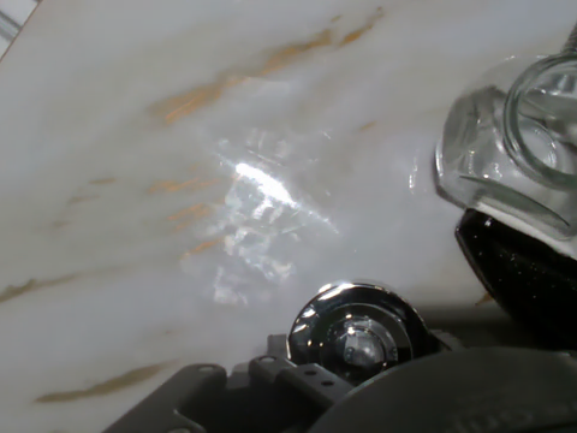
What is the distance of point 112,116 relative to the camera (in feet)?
0.94

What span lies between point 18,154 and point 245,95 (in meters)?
0.13

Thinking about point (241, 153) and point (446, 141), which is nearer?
point (446, 141)

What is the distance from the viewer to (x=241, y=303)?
0.28 metres

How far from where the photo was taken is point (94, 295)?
0.921ft

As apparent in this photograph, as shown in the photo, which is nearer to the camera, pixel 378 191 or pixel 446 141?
pixel 446 141

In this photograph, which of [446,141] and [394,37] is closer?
[446,141]

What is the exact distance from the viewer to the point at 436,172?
0.28m

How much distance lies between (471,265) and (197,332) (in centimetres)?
14.1

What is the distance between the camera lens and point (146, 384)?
27.5 cm

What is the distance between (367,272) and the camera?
27.4 cm

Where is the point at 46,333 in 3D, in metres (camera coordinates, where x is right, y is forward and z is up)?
(-0.127, 0.280, -0.061)

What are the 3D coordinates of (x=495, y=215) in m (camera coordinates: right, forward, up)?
(0.092, 0.247, 0.000)

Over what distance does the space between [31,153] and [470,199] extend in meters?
0.23

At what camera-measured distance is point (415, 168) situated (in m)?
0.28

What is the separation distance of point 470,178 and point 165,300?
0.522ft

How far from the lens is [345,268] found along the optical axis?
10.82 inches
